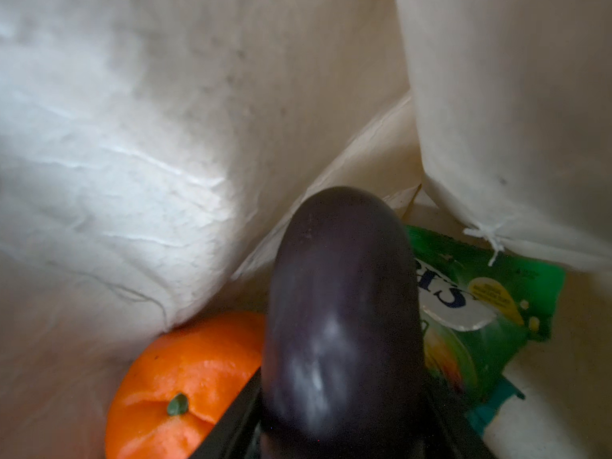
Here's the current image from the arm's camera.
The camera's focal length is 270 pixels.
In gripper coordinates, the offset from the fingertips to the green sweet packet near (488, 308) is 6.5cm right, 0.5cm up and 2.8cm forward.
Right now, the purple eggplant near (342, 370) is 3.6cm from the gripper tips.
